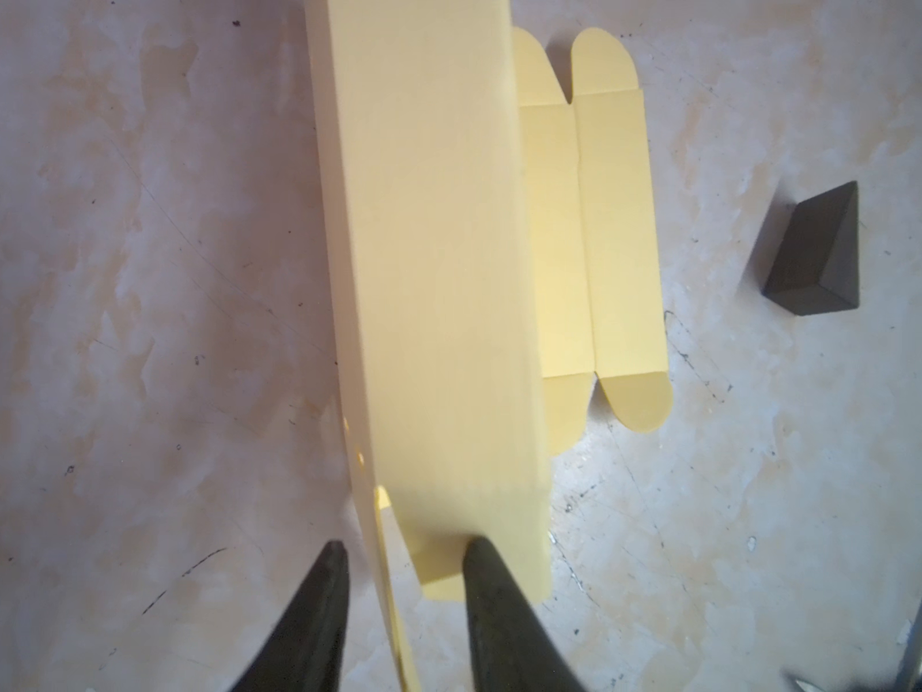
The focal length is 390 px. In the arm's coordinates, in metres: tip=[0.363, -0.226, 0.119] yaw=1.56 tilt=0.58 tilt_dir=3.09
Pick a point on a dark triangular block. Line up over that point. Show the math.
Dark triangular block: at (811, 284)
Going straight down, the gripper lands at: (403, 567)
Offset right in the image ≈ 0.217 m
Offset up in the image ≈ 0.091 m
Image right, in the arm's axes = (cos(yaw), sin(yaw)) = (cos(1.56), sin(1.56)) = (0.011, 1.000)
Image up, in the arm's axes = (-sin(yaw), cos(yaw)) = (-1.000, 0.011)
Move = offset right * image right + offset up * image up = 0.217 * (0.011, 1.000) + 0.091 * (-1.000, 0.011) = (-0.089, 0.218) m
New position = tip + move = (0.363, -0.226) + (-0.089, 0.218) = (0.274, -0.008) m
Distance to move = sqrt((-0.089)^2 + 0.218^2) = 0.235 m
Lined up before the move (within 0.02 m)? 0.235 >= 0.02, so no
